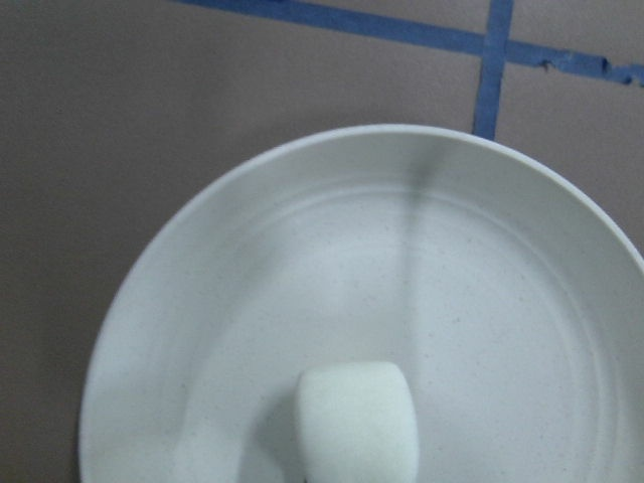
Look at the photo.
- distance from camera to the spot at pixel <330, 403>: 14.5 cm.
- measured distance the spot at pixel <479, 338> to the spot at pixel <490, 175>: 6.4 cm.
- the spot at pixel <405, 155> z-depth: 17.4 cm.
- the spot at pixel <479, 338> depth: 18.5 cm.
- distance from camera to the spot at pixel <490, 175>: 17.7 cm.
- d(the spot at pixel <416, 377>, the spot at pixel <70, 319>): 13.4 cm.
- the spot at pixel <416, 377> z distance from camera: 18.2 cm.
